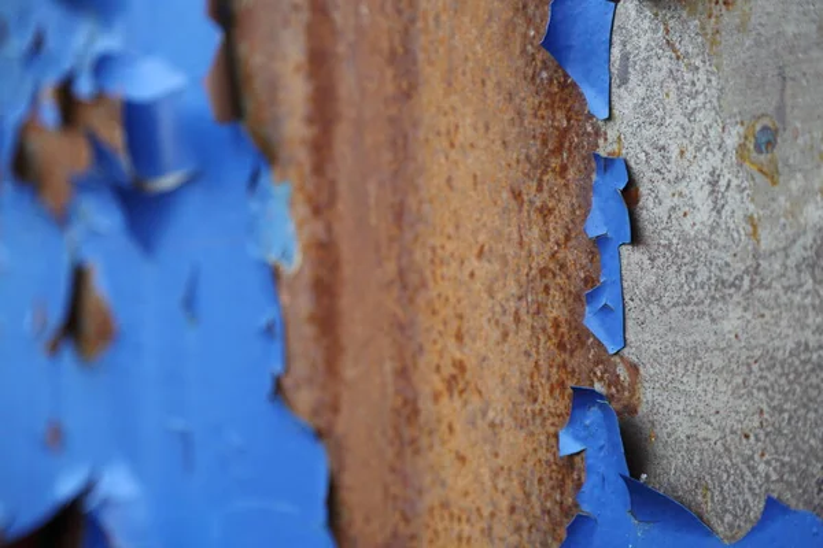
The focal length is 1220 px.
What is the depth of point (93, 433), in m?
0.400
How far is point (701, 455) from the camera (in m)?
0.265
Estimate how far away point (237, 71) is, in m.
0.368
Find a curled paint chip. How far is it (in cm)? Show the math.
Pixel: (609, 251)
Edge pixels: (606, 350), (609, 158)
Size in pixels = √((609 - 606)² + (350 - 158)²) = 192 px
Physical size ≈ 4.4 cm
Depth = focal length × physical size / size in pixels = 1220 × 4.4 / 192 = 28.0 cm
